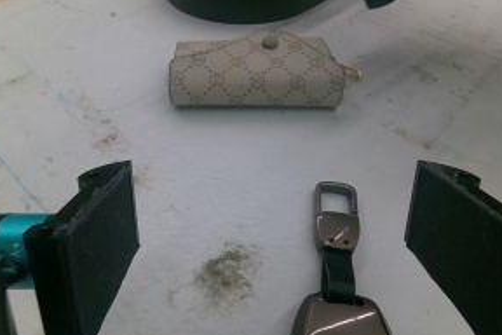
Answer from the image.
How wide should I open the fingers to get around the metal clasp? No need to be exact. Tell me briefly.
Answer:
19 millimeters wide.
Taking depth into account, what's the distance between the beige patterned key pouch at pixel (271, 70) and the metal clasp at pixel (337, 225)? No need to be exact. Tell me briefly.
Answer:
Roughly 106 millimeters in a straight line.
Of the beige patterned key pouch and the metal clasp, which one is farther from the camera? Tell me briefly.
Answer:
The beige patterned key pouch is more distant.
